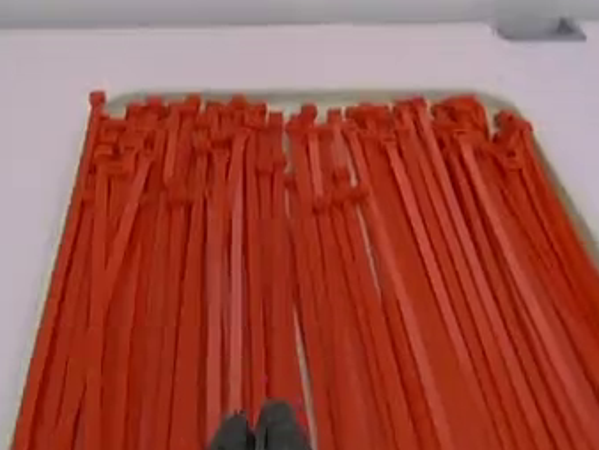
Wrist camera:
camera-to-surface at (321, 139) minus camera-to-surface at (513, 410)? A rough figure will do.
Roughly 5 inches.
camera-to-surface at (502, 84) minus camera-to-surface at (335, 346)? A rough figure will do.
Roughly 7 inches.
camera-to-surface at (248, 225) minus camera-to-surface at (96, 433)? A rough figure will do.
Roughly 4 inches.
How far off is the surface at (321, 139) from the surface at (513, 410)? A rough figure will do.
Roughly 8 inches.
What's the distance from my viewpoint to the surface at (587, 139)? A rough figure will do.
Roughly 17 inches.
